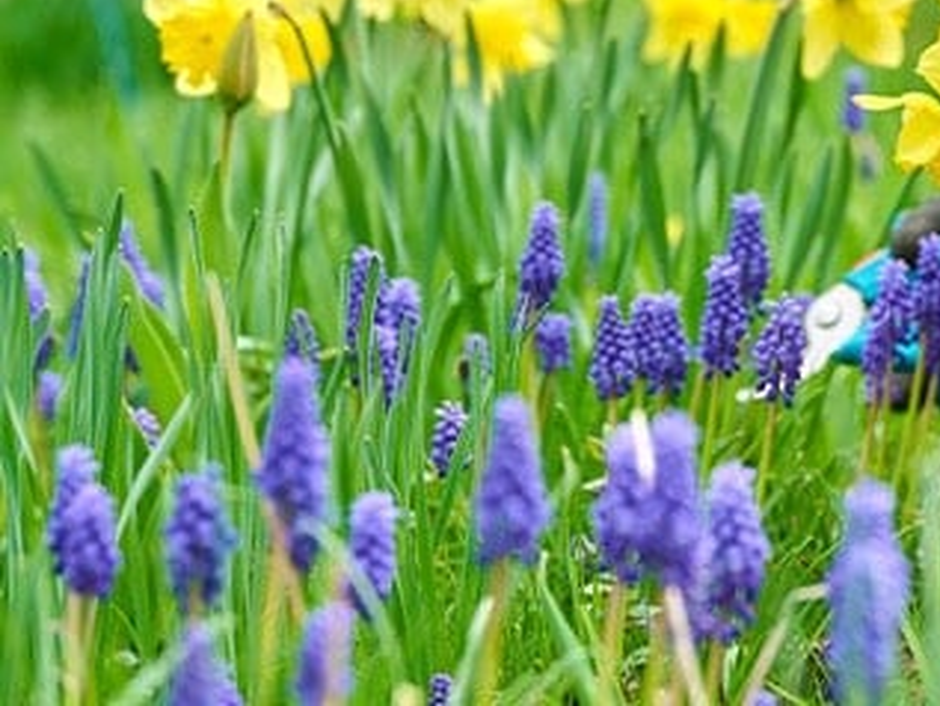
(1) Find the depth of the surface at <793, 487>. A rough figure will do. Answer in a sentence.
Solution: In this image, the depth of the surface at <793, 487> is roughly 1.6 m.
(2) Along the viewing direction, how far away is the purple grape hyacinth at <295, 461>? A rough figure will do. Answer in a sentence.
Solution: The z-distance from the camera to the purple grape hyacinth at <295, 461> is 1.1 m.
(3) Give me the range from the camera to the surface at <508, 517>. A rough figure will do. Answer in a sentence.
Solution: The surface at <508, 517> is at a depth of 1.1 m.
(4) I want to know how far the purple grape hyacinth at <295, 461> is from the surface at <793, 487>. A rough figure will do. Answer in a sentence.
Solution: The real-world distance between the purple grape hyacinth at <295, 461> and the surface at <793, 487> is approximately 0.5 m.
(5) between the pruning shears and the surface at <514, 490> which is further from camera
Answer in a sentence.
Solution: Of the pruning shears and the surface at <514, 490>, the one with the larger depth is the pruning shears.
